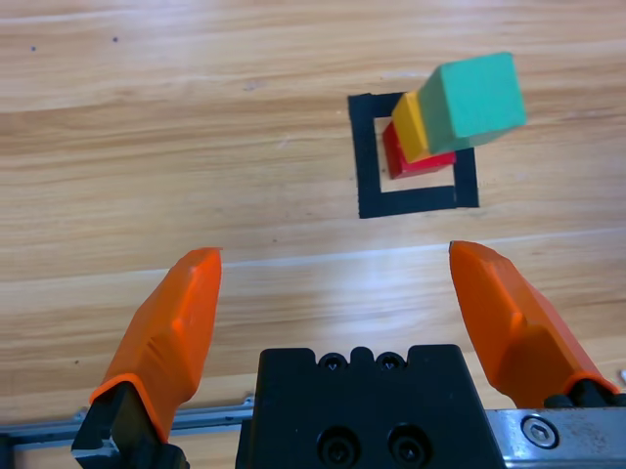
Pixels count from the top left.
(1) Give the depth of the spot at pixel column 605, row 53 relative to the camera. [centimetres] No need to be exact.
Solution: 33 cm
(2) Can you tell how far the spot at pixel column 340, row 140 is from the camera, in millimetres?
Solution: 319 mm
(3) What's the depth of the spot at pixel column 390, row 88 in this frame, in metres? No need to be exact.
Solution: 0.32 m
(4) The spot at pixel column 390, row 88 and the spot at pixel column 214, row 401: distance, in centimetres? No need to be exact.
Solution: 30 cm
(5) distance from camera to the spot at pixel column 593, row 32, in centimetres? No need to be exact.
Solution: 33 cm
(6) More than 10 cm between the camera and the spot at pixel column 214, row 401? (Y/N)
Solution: Y
